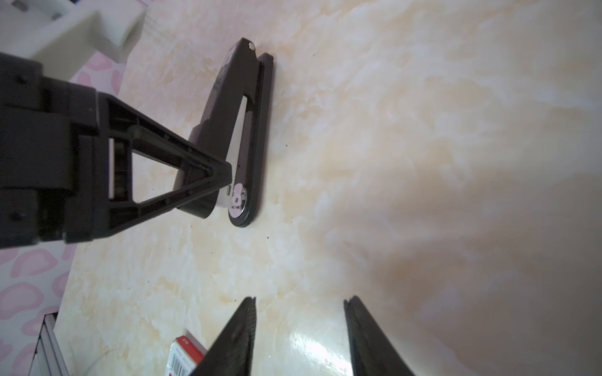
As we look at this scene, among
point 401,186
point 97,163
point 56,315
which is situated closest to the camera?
point 97,163

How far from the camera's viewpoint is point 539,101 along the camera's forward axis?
0.099 m

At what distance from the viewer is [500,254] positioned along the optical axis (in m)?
0.097

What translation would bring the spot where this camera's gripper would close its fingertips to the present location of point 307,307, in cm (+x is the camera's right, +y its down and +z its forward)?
(0.7, 2.5, 4.9)

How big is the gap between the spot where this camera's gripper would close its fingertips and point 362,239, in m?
0.059

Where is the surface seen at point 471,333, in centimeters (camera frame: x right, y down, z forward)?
(8.0, 6.3, 9.7)

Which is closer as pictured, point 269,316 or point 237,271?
point 269,316

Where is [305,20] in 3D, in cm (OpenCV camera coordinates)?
(0.6, -14.6, 19.5)

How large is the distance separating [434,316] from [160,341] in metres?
0.270

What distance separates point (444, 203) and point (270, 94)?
0.166 metres

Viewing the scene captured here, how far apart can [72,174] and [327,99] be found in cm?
15.3

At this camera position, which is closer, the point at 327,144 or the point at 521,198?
the point at 521,198

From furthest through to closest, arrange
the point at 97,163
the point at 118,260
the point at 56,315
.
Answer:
the point at 56,315
the point at 118,260
the point at 97,163

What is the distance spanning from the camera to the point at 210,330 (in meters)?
0.190

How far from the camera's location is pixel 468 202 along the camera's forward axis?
10.7 cm

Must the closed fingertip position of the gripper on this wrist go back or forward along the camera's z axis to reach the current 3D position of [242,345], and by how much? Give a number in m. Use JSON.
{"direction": "back", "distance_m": 0.020}

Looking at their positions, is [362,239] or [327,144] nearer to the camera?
[362,239]

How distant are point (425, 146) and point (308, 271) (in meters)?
0.105

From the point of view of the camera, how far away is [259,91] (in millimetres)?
198

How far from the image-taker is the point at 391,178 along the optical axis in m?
0.129

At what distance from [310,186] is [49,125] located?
134 millimetres

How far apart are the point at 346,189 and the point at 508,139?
0.084 meters

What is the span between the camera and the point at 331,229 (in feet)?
0.472

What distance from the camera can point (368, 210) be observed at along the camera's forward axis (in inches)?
5.25

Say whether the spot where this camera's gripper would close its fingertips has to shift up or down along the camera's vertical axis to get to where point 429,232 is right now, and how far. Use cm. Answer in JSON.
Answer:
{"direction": "up", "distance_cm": 2.8}

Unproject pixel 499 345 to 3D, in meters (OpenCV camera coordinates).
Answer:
(0.087, 0.064, 0.092)

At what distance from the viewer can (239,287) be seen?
18.0cm
